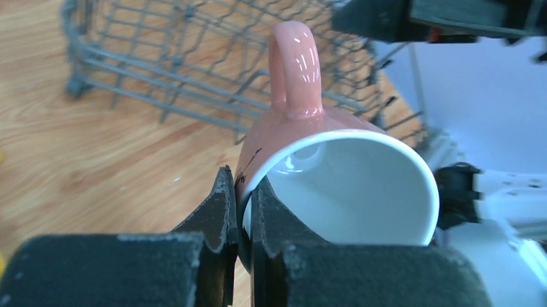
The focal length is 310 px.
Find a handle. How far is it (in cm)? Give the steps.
Pixel: (294, 66)
Opposite edges: (291, 21), (298, 118)
Apparent span = sqrt((298 - 291)^2 + (118 - 21)^2) = 97 px
Physical span: about 3.9 cm
Distance from the camera = focal length * physical span / apparent span = 310 * 3.9 / 97 = 12.5 cm
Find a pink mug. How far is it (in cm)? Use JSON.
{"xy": [351, 179], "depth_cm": 16.1}
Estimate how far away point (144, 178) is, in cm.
40.9
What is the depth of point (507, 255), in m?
0.684
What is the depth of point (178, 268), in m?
0.032
